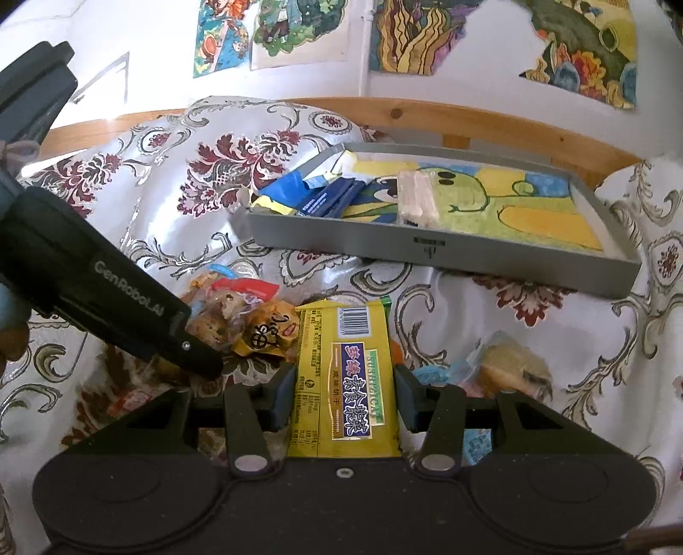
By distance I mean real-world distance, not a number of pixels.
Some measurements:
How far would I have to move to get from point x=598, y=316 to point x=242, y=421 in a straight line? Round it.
A straight line from point x=598, y=316 to point x=242, y=421 would be 24 cm long.
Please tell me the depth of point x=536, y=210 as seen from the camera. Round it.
The distance from the camera to point x=536, y=210 is 31 cm.
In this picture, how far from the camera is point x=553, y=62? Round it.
The distance between the camera and point x=553, y=62 comes out to 36 cm.
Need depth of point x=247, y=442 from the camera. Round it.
Point x=247, y=442 has a depth from the camera of 6 cm.
